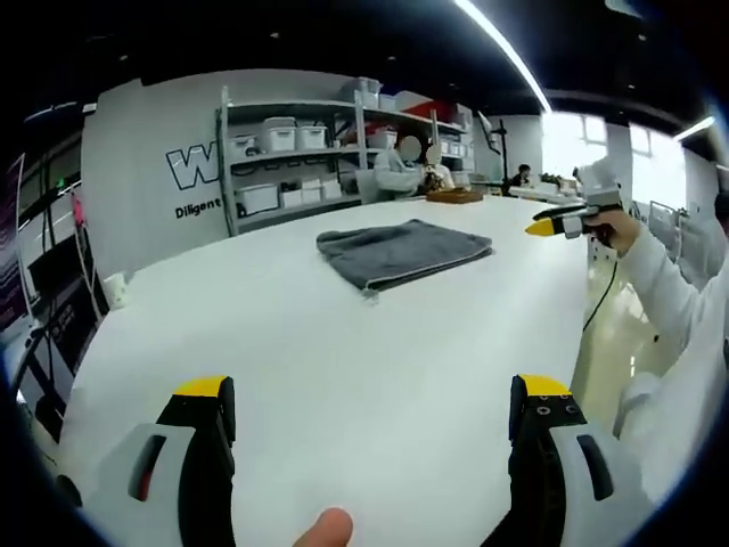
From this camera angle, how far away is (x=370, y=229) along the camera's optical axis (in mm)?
627

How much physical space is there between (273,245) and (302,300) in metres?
0.42

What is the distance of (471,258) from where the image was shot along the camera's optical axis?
1.618 feet

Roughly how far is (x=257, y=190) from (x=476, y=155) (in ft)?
17.24

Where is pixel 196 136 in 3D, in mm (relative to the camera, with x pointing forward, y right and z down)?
(1768, -1840, -1465)

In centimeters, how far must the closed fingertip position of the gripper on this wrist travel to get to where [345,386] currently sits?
10.6

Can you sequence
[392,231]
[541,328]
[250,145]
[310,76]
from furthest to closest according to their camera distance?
[310,76], [250,145], [392,231], [541,328]

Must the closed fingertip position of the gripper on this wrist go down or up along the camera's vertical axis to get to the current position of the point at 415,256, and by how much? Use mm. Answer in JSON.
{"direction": "up", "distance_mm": 85}

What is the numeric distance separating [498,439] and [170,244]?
9.324ft

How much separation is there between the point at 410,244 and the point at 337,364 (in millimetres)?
394

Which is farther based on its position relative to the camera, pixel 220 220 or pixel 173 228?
pixel 220 220

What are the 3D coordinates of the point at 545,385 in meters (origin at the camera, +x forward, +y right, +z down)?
(0.077, 0.078, 0.050)

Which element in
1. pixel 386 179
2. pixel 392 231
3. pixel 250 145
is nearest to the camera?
pixel 392 231

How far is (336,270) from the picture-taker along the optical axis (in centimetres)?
48.2

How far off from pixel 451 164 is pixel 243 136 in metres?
3.94

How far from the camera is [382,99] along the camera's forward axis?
8.446 feet

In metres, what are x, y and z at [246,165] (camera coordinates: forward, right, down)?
(2.270, -1.373, -1.209)

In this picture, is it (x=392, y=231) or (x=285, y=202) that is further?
(x=285, y=202)

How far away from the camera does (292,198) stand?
2.44 metres

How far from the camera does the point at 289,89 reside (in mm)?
2261

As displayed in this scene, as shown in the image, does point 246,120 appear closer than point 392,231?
No

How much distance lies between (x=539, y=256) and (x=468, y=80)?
4433 millimetres

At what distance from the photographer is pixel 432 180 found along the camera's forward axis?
5.337ft

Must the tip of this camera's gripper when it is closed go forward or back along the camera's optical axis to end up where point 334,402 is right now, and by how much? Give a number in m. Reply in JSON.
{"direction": "forward", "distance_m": 0.070}

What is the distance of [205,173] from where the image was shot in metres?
1.99

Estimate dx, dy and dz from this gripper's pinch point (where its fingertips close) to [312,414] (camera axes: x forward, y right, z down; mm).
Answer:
(58, -47, 73)

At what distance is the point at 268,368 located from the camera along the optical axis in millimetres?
236
